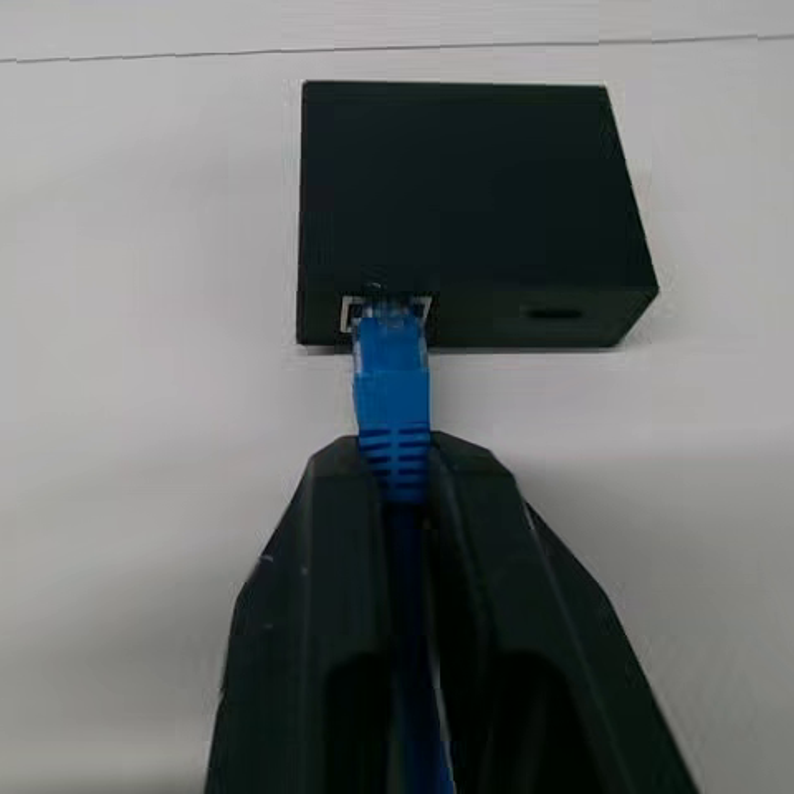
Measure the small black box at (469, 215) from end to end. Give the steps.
Actual size ≈ 5.4 cm
Edges: (300, 213), (639, 218)
Size in the image = √((639 - 300)² + (218 - 213)²) = 339 px
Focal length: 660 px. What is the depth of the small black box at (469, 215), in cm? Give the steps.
Depth = focal length × actual size / size in the image = 660 × 5.4 / 339 = 10.5 cm
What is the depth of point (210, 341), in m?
0.114
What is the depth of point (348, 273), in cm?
9.9
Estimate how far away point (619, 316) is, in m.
0.104
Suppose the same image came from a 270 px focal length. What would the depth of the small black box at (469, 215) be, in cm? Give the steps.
Depth = focal length × actual size / size in the image = 270 × 5.4 / 339 = 4.3 cm
